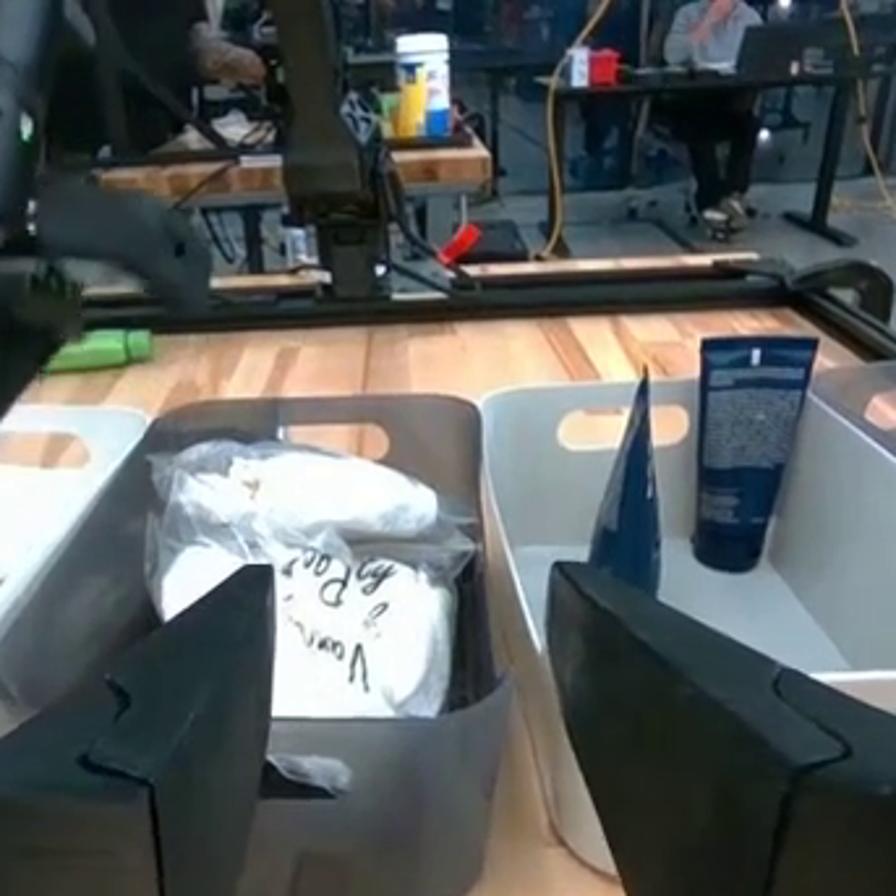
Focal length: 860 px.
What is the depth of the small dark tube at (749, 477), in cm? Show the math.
Physical size ≈ 10.0 cm
Edges: (743, 569), (759, 335)
Size in the image = √((759 − 743)² + (569 − 335)²) = 235 px
Depth = focal length × physical size ÷ size in the image = 860 × 10.0 ÷ 235 = 36.6 cm
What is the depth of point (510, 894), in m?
0.242
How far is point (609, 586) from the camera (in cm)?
9.6
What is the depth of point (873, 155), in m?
4.485
